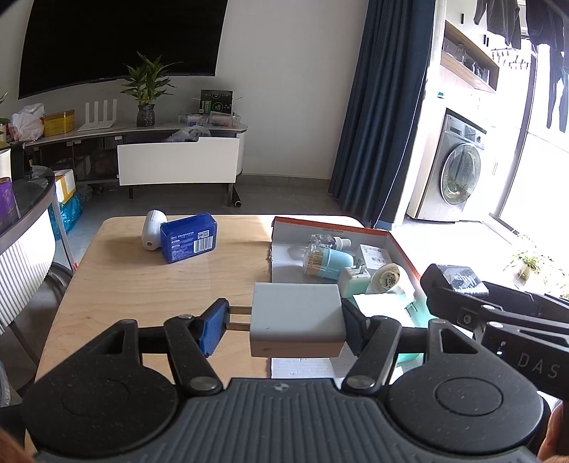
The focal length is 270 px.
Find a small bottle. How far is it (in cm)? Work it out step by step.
Position in the image: (346, 243)
Endpoints: (310, 237), (350, 246)
Size in pixels = sqrt((350 - 310)^2 + (246 - 237)^2) = 41 px
Actual size ≈ 7.9 cm
Distance = focal length * actual size / size in pixels = 270 * 7.9 / 41 = 52.0 cm
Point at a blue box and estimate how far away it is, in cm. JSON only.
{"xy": [190, 237], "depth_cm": 39.6}
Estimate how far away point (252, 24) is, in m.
1.20
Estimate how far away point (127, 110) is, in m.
1.25
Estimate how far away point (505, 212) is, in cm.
204.6
